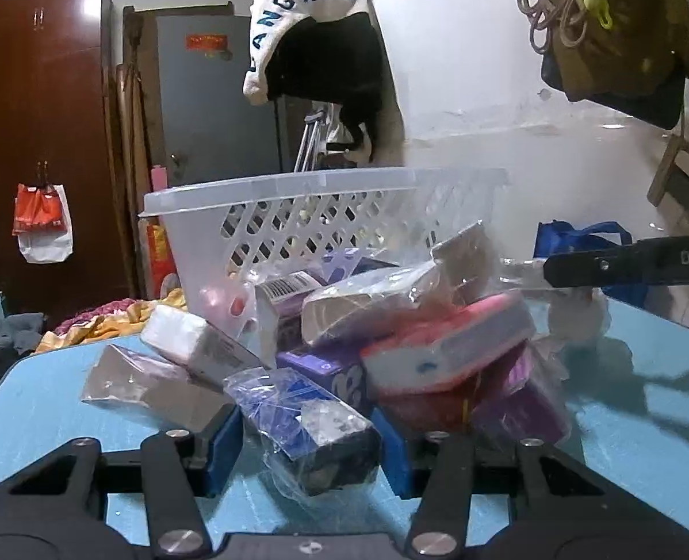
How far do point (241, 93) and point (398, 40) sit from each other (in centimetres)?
159.6

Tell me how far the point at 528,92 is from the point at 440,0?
0.456 meters

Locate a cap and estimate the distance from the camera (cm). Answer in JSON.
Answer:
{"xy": [313, 25], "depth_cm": 129.4}

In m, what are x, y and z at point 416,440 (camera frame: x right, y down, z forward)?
(0.020, 0.042, 0.106)

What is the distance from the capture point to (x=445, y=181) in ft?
0.985

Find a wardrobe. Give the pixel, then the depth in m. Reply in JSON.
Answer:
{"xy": [37, 140], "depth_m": 1.859}

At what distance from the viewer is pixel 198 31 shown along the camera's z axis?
7.762 feet

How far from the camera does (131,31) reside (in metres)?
2.345

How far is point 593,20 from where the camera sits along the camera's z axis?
16.96 inches

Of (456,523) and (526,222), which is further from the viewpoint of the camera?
(526,222)

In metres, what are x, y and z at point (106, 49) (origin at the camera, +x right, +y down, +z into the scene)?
(-1.388, -1.443, 2.028)

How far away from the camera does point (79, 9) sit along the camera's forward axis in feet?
5.782

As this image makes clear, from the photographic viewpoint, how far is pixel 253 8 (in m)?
1.261

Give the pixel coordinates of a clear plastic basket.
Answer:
(324, 220)

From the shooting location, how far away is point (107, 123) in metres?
2.042

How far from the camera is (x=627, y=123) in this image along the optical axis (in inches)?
25.63

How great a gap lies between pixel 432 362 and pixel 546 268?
91 mm

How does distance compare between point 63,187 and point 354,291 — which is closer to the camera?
point 354,291

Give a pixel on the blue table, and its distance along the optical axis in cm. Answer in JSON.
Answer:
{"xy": [652, 427], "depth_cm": 18.8}

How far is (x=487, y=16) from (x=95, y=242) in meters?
2.206

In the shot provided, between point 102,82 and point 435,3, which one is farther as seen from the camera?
point 102,82
